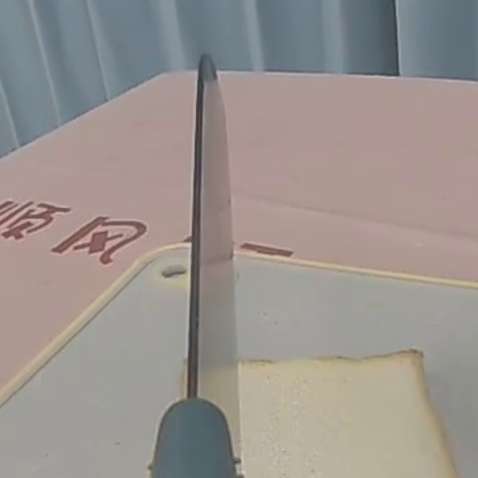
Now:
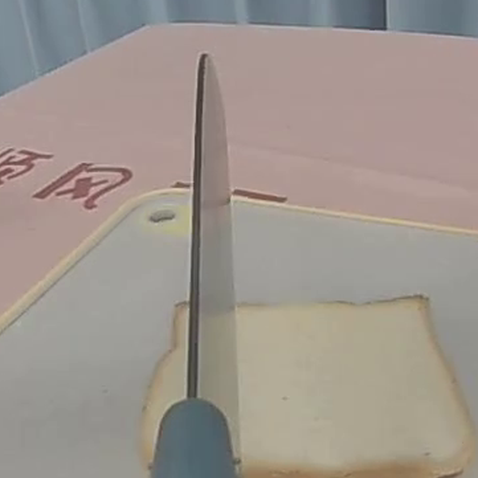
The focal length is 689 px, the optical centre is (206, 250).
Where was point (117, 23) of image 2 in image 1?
[135, 65]
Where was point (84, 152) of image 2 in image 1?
[100, 206]
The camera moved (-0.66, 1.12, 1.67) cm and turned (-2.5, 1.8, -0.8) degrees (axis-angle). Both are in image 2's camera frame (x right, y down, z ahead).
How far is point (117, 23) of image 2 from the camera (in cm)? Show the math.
Match in image 1: (135, 65)
Lens distortion: too large to triangulate
Depth by eye ≈ 141.4 cm
